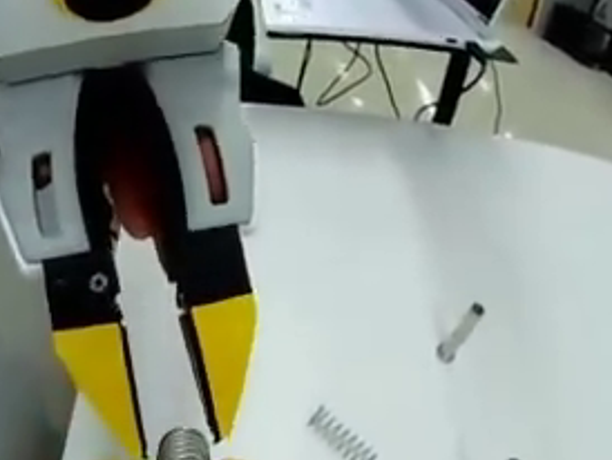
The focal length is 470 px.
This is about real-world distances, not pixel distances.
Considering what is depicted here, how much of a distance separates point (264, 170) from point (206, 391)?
0.35 m

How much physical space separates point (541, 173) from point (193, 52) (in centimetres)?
57.2

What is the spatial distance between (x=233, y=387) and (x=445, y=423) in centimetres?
22.3

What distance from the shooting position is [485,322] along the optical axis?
37.8 centimetres

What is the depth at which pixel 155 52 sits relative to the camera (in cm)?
13.2

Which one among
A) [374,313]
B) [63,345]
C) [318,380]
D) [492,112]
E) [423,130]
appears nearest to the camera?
[63,345]

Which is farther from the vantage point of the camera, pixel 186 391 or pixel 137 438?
pixel 186 391

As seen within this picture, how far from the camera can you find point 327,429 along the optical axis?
0.937 feet

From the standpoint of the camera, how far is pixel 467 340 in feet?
1.19

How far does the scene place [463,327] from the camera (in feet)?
1.04

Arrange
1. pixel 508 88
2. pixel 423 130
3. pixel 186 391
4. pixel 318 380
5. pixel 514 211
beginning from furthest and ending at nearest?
pixel 508 88
pixel 423 130
pixel 514 211
pixel 318 380
pixel 186 391

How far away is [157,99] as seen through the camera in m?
0.14

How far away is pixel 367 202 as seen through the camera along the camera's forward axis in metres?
0.46

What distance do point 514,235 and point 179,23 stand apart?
1.445ft

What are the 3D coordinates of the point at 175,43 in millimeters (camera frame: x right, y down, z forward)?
(-36, -57, 131)

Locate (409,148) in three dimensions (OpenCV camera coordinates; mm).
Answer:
(127, -96, 552)

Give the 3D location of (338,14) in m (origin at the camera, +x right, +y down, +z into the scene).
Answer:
(0.046, -0.227, 0.470)

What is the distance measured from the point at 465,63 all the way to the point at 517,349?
48.2 centimetres

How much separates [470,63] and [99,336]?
71.1 centimetres

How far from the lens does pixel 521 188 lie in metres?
0.54

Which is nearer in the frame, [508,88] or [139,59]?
[139,59]

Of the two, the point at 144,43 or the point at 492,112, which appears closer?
the point at 144,43

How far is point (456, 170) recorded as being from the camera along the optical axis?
0.54 metres
